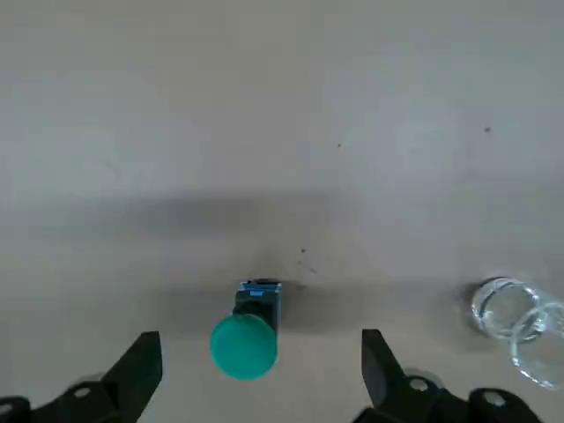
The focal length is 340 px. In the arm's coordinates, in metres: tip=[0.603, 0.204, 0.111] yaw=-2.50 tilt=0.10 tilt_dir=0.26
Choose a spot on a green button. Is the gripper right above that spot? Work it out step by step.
Green button: at (245, 346)
Going straight down, the gripper lands at: (285, 274)
Gap right in the picture ≈ -0.014 m
Gap up in the picture ≈ -0.021 m
Picture right, in the arm's axes = (cos(yaw), sin(yaw)) = (cos(-2.50), sin(-2.50)) = (-0.801, -0.598)
Picture up, in the arm's axes = (-sin(yaw), cos(yaw)) = (0.598, -0.801)
Move = gap right × picture right + gap up × picture up = -0.014 × (-0.801, -0.598) + (-0.021) × (0.598, -0.801) = (-0.001, 0.025) m
New position = tip + move = (0.603, 0.204) + (-0.001, 0.025) = (0.602, 0.229) m
Length of the move = √((-0.001)² + 0.025²) = 0.025 m
Lined up (within 0.02 m)? 0.025 ≥ 0.02, so no
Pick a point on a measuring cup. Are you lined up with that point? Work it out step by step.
Measuring cup: at (521, 319)
Going straight down, the gripper lands at: (285, 274)
Gap right in the picture ≈ 0.172 m
Gap up in the picture ≈ -0.031 m
Picture right, in the arm's axes = (cos(yaw), sin(yaw)) = (cos(-2.50), sin(-2.50)) = (-0.801, -0.598)
Picture up, in the arm's axes = (-sin(yaw), cos(yaw)) = (0.598, -0.801)
Move = gap right × picture right + gap up × picture up = 0.172 × (-0.801, -0.598) + (-0.031) × (0.598, -0.801) = (-0.156, -0.078) m
New position = tip + move = (0.603, 0.204) + (-0.156, -0.078) = (0.447, 0.126) m
Length of the move = √((-0.156)² + (-0.078)²) = 0.174 m
Lined up (within 0.02 m)? 0.174 ≥ 0.02, so no
